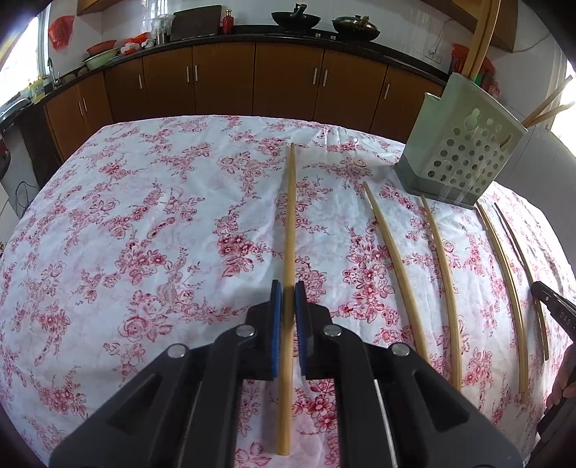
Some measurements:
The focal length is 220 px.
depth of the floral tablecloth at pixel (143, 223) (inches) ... 5.8
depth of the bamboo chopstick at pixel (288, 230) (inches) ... 6.2
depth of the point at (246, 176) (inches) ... 7.6
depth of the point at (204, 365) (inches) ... 2.6
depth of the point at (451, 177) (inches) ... 7.4
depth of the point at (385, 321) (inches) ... 4.8
